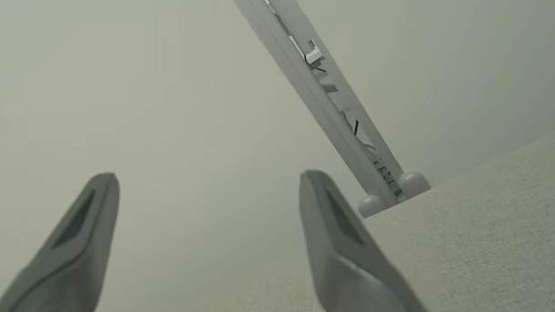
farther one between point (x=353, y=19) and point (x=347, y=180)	Point (x=347, y=180).
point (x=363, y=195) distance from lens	0.760 m.
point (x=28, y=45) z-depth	0.679 m.
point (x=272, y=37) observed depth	0.662 m.
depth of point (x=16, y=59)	0.691 m.
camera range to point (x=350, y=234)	0.095 m.
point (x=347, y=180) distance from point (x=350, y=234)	0.657 m.
